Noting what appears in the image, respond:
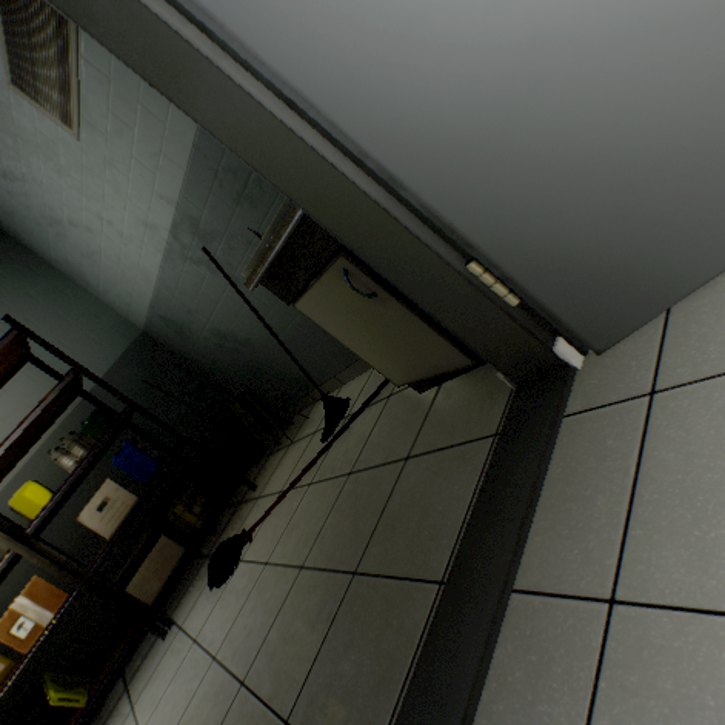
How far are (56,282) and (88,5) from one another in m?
3.79

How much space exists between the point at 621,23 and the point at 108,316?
452cm

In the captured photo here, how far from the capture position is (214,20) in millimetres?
1119

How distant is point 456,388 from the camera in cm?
208

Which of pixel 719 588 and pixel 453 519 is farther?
pixel 453 519

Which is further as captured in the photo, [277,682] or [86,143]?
[86,143]

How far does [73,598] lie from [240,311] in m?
2.27

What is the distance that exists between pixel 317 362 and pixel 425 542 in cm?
227

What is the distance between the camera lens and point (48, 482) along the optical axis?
12.5ft

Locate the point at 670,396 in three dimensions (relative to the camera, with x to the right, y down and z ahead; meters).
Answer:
(0.67, 0.08, 1.16)

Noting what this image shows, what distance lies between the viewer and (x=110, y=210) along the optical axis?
330 centimetres

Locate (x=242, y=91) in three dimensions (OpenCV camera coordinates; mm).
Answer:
(-306, -675, 1234)

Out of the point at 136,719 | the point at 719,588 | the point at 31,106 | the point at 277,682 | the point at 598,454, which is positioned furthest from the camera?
the point at 31,106

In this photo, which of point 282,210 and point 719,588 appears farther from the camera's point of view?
point 282,210

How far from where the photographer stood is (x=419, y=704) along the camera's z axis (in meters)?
1.09

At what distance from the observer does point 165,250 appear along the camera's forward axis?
3.38m

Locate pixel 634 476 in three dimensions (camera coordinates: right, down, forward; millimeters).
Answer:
(565, 242, 1088)

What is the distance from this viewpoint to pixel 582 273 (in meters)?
1.29

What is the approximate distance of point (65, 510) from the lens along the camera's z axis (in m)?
3.80

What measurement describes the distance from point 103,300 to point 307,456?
2703mm

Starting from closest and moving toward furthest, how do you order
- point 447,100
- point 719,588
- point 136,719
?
point 719,588 < point 447,100 < point 136,719

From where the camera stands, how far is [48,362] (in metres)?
4.09

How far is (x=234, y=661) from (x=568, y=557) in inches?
66.3
